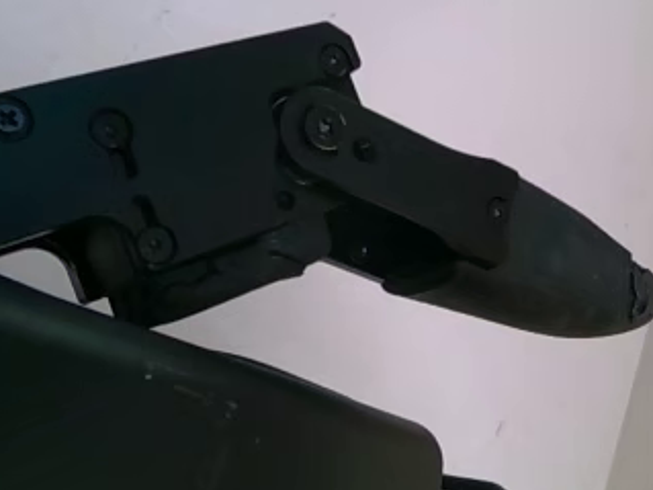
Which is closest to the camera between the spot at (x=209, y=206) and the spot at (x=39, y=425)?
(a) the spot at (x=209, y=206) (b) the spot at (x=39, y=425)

b

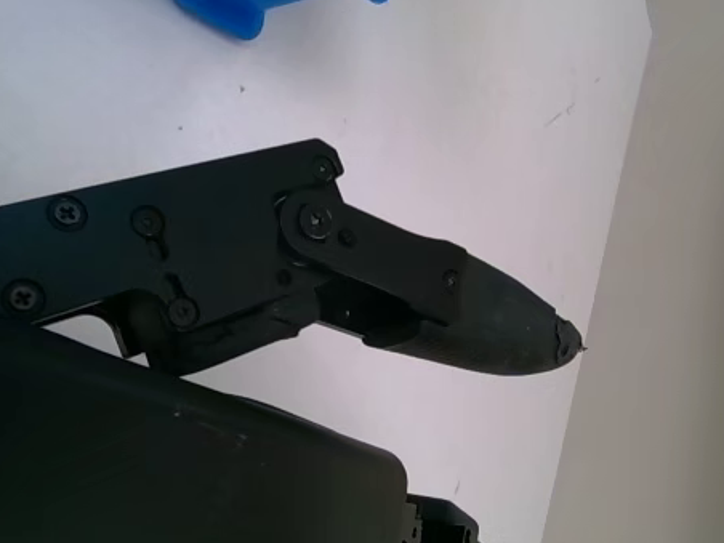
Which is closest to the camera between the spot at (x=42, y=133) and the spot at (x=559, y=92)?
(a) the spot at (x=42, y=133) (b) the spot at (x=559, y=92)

a

